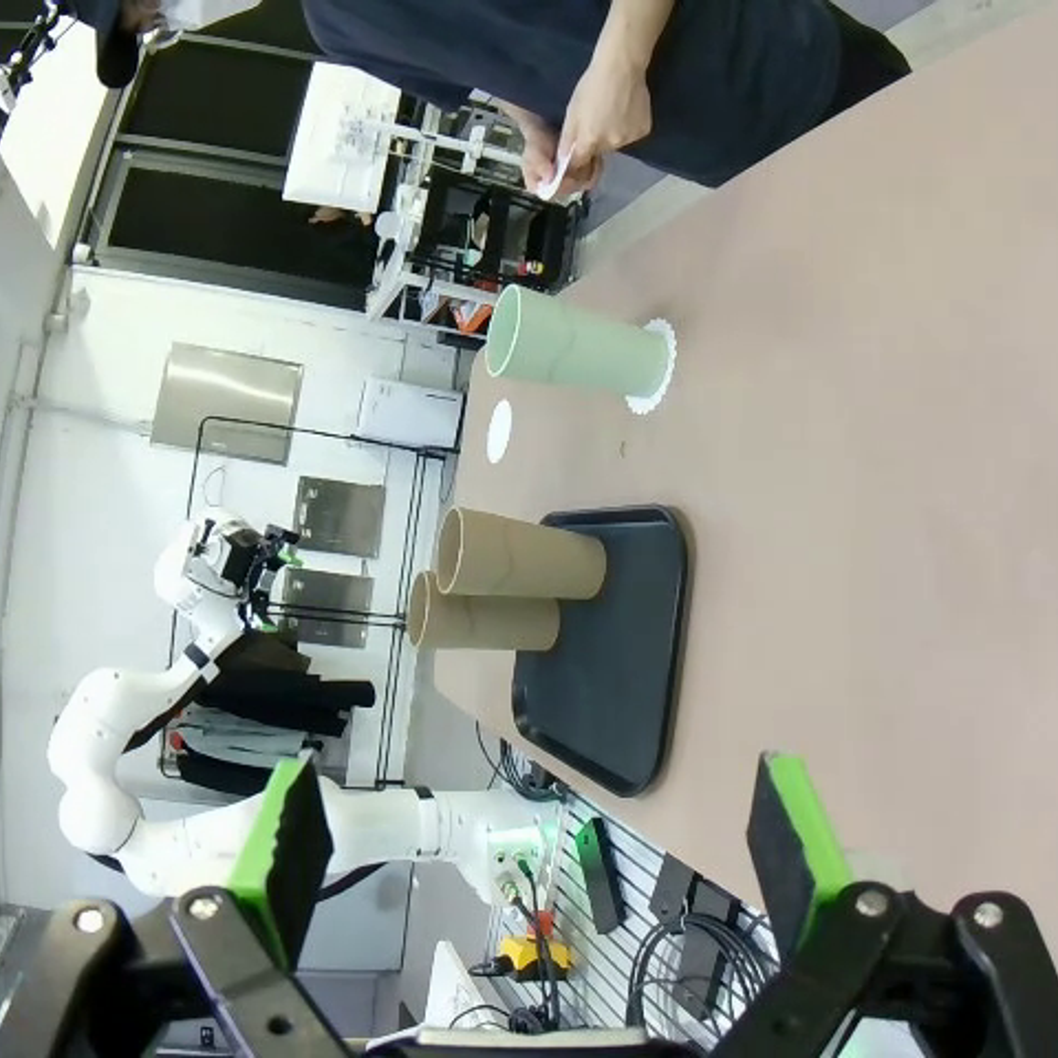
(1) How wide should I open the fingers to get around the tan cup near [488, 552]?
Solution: Maybe 2.8 inches.
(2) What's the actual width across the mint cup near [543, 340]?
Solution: Roughly 2.6 inches.
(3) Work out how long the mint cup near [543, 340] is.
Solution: I'd guess 6.9 inches.
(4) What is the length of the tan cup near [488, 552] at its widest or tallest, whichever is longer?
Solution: Best guess, 6.7 inches.
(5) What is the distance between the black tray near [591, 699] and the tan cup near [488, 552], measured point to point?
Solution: Approximately 7.4 inches.
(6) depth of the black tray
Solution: Looks like 31.0 inches.
